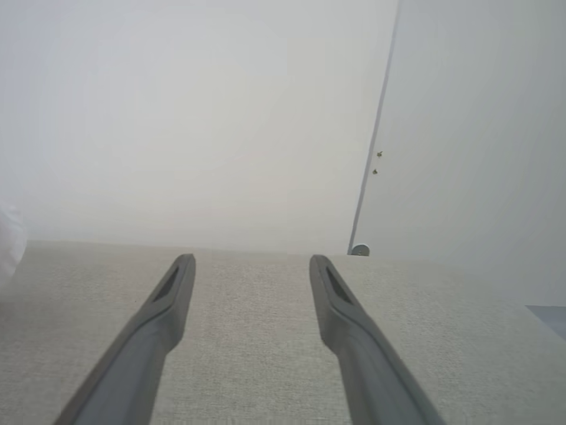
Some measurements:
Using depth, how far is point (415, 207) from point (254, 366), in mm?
573
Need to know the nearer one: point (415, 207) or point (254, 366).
point (254, 366)
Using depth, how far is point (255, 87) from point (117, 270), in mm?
379
